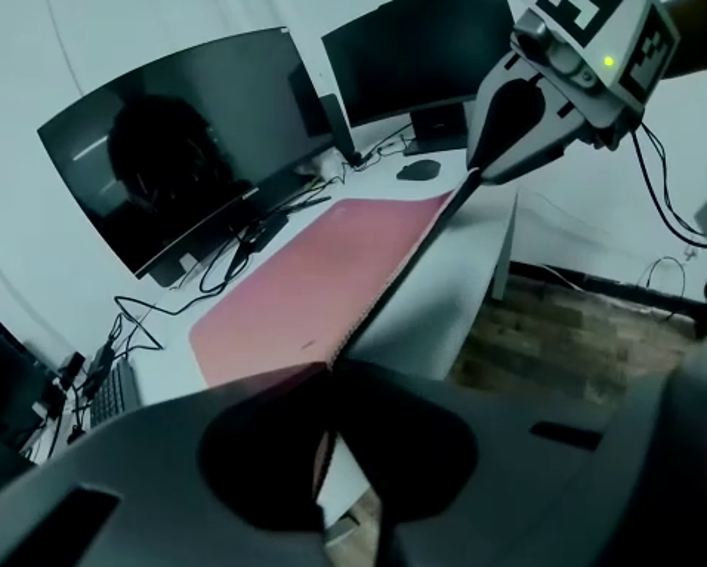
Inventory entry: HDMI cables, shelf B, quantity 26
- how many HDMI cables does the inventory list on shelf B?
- The inventory lists 26 HDMI cables on shelf B.
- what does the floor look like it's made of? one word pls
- Wood
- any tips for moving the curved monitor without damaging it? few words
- Hold the frame, don't press the screen.
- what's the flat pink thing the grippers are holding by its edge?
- It looks like a large desk mat.
- Of the two, the spot at pixel (320, 151) and the monitors at pixel (194, 131), which one is farther back? Format: JSON
- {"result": "spot at pixel (320, 151)"}
